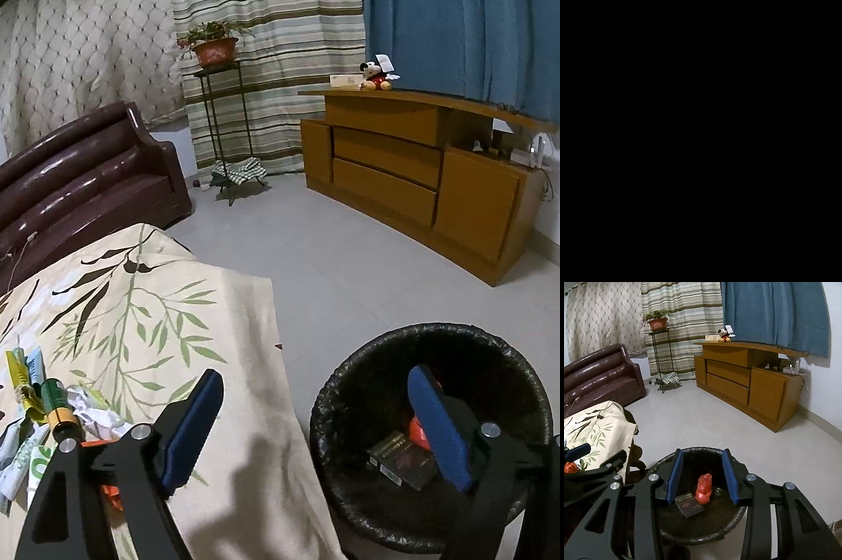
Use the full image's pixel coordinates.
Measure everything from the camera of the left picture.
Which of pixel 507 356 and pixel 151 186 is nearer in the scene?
pixel 507 356

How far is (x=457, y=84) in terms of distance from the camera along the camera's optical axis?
1.019m

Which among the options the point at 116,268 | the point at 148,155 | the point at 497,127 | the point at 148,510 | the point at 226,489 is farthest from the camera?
the point at 148,155

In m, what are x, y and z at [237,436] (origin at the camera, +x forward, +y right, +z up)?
(0.134, -0.024, -0.082)

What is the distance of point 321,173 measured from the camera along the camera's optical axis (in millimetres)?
1656

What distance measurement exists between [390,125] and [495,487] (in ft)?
4.153

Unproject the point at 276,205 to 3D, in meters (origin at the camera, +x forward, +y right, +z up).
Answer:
(1.770, -0.030, 0.474)

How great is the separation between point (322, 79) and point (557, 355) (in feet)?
6.831

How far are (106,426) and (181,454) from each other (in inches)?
3.89

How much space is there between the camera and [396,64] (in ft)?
4.095

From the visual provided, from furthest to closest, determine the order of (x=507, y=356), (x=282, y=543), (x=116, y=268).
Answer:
(x=116, y=268)
(x=507, y=356)
(x=282, y=543)

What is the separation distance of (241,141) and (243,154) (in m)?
0.103

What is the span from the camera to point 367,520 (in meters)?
0.164

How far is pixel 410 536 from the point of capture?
0.461 ft

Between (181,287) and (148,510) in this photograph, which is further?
(181,287)

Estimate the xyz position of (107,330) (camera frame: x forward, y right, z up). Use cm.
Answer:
(21.9, -15.6, -4.1)

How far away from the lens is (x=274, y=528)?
0.094m

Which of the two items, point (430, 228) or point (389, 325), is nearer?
point (389, 325)

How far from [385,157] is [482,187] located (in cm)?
48.9

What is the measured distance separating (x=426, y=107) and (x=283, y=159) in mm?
1387

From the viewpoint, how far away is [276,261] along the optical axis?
4.247ft

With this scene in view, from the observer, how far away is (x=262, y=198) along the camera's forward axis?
6.164 feet

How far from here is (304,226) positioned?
1.499 metres
